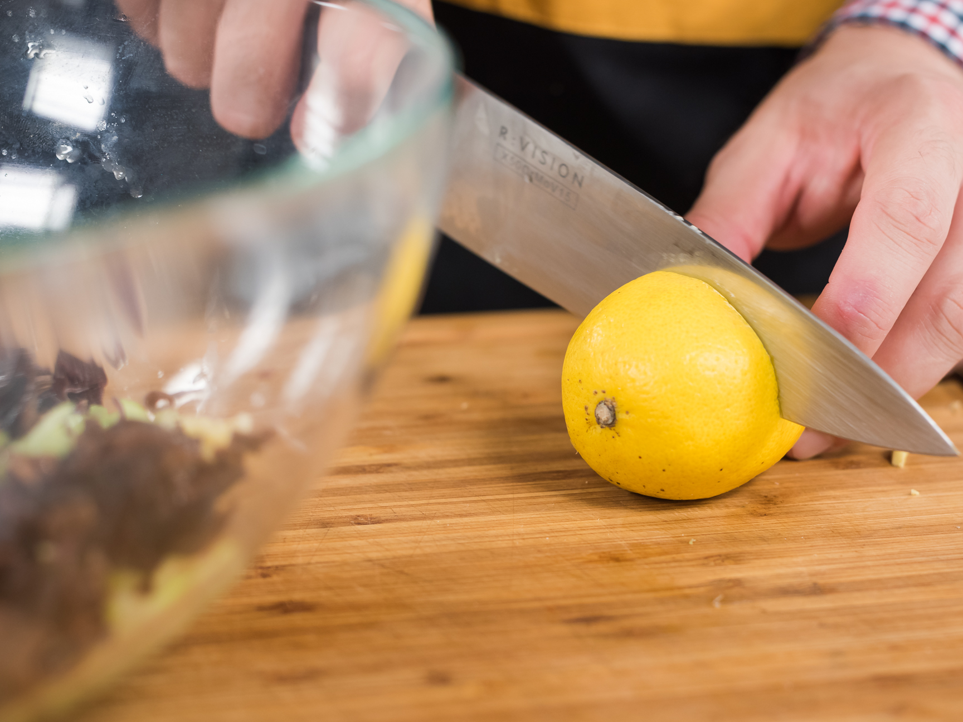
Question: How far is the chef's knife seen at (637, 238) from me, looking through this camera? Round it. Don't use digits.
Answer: fourteen inches

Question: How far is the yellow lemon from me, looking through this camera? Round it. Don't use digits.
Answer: twelve inches

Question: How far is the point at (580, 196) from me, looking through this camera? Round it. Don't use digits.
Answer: fourteen inches

